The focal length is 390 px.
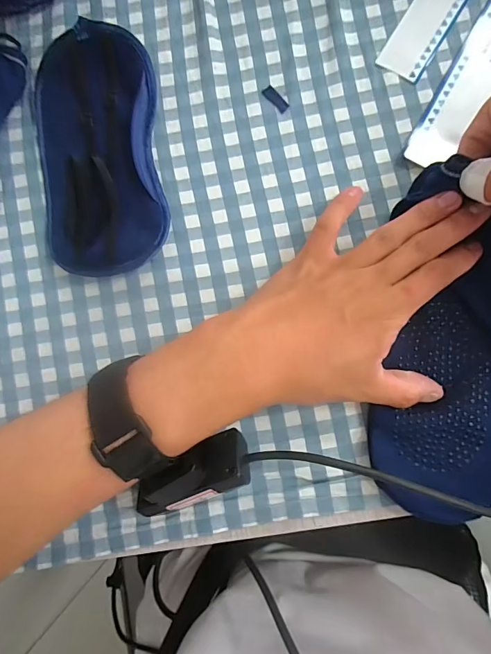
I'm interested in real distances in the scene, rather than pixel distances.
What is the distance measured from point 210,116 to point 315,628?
38.6 centimetres

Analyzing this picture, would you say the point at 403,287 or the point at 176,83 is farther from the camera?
the point at 176,83

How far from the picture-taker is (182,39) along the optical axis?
0.294 meters

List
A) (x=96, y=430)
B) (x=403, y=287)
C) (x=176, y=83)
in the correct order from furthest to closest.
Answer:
1. (x=176, y=83)
2. (x=403, y=287)
3. (x=96, y=430)

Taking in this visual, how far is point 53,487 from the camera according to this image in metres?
0.188

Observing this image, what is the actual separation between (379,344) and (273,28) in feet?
0.818

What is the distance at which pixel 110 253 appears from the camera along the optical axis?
26.5cm

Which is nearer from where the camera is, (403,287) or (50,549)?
(403,287)

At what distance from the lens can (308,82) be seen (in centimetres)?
28.3

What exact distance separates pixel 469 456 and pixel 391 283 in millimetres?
121

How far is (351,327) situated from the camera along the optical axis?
219 mm

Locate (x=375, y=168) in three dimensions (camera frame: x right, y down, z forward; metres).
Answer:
(0.092, -0.112, 0.275)

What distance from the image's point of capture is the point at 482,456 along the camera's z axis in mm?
244

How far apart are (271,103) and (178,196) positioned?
0.096 m

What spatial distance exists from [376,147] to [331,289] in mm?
123

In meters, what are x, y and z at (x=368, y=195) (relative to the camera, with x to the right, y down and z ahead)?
(0.087, -0.093, 0.273)

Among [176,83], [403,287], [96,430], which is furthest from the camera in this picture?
[176,83]

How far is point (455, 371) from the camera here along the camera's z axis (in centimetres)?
25.1

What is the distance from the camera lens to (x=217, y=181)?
28.2cm

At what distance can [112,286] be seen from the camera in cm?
28.2

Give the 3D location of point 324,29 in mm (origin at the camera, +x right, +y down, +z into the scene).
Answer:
(59, -220, 286)

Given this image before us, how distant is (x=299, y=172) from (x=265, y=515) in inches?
9.40

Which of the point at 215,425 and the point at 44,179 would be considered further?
the point at 44,179
